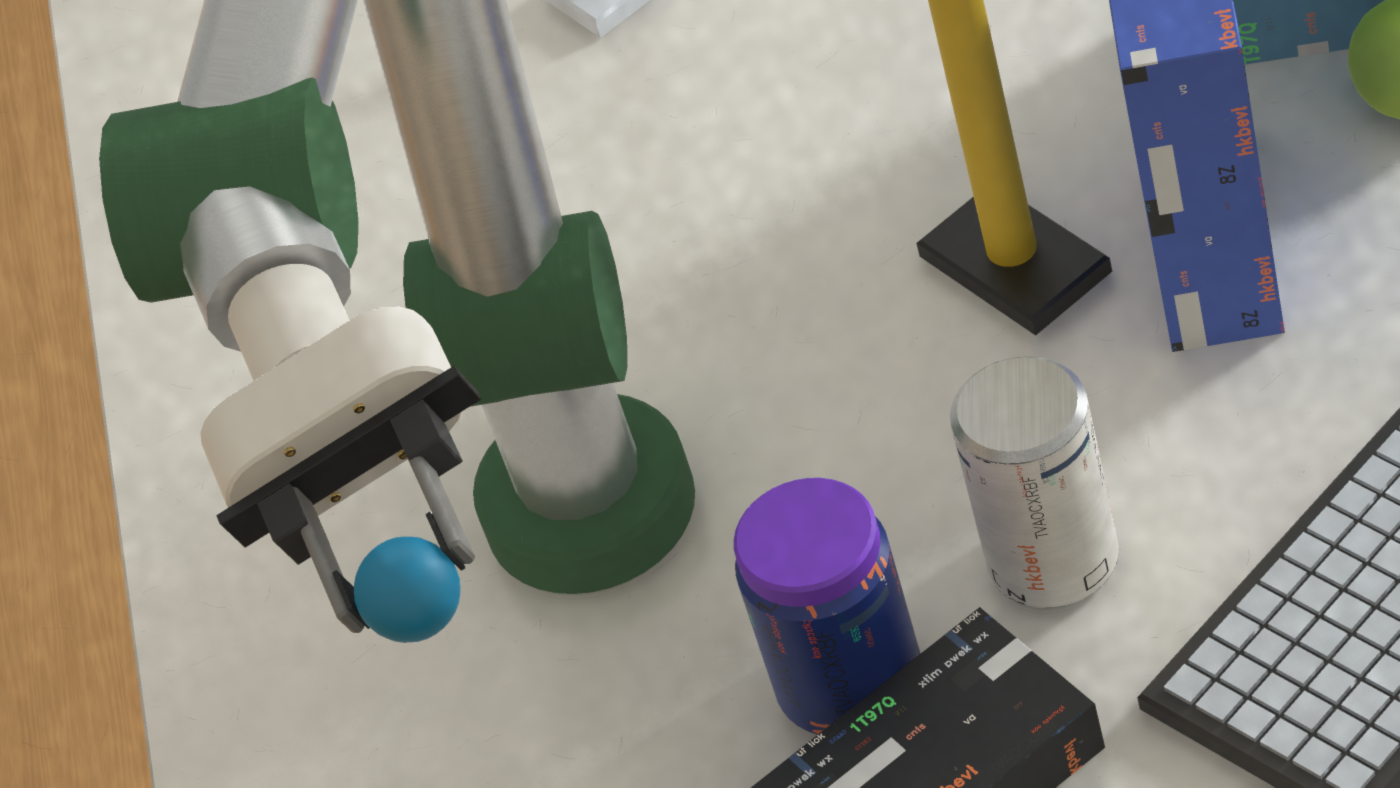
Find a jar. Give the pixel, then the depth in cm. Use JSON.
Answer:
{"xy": [821, 598], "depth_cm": 180.2}

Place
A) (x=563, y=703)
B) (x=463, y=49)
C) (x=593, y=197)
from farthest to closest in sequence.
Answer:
(x=593, y=197) → (x=563, y=703) → (x=463, y=49)

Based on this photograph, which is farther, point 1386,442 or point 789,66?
point 789,66

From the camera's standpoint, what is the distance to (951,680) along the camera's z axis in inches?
72.74

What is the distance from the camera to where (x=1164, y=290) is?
196.4 centimetres

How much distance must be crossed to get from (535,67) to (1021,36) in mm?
284

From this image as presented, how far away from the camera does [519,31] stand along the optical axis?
226.5 cm

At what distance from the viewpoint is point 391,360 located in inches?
62.38

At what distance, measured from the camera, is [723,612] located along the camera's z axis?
1.953 m

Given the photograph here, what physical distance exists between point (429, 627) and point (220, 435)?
0.132 m

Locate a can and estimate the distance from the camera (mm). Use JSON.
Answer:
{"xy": [1035, 481], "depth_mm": 1832}

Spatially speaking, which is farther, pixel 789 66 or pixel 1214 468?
pixel 789 66

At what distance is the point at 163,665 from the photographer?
2009mm

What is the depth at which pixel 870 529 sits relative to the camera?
1810mm

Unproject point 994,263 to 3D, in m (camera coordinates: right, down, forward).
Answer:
(0.156, -0.069, 2.047)

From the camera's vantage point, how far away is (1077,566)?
1.885 m

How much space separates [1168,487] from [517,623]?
0.337 metres

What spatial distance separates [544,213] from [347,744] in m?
0.298

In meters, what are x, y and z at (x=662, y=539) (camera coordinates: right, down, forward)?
(-0.019, 0.074, 1.971)
